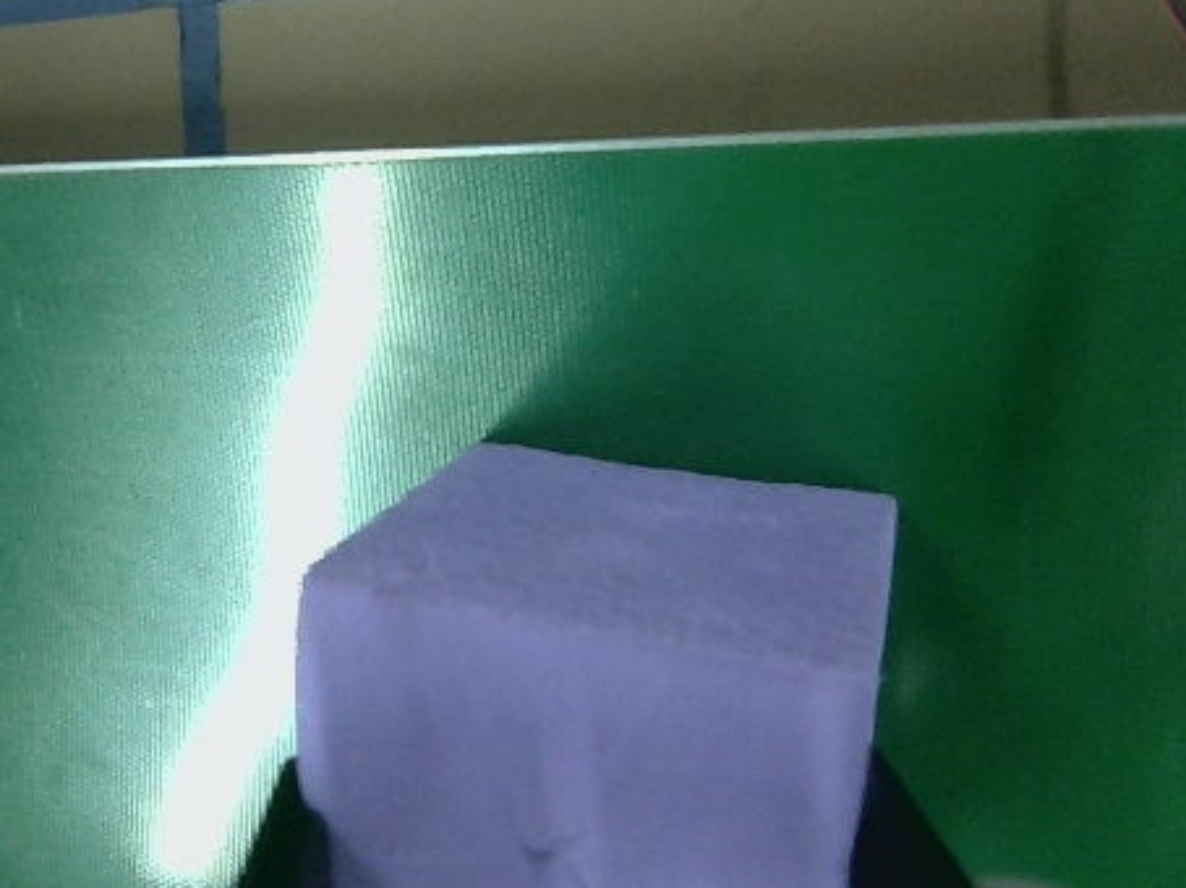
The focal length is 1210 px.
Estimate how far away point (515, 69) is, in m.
0.239
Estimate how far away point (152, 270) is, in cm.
18.5
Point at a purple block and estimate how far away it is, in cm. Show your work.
Position in the image: (589, 706)
Endpoints: (298, 709), (862, 765)
Apparent size = √((862 − 298)² + (765 − 709)²) = 567 px
Actual size ≈ 5.9 cm
Distance from the camera = focal length × actual size / apparent size = 1210 × 5.9 / 567 = 12.6 cm
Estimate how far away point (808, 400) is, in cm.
15.7
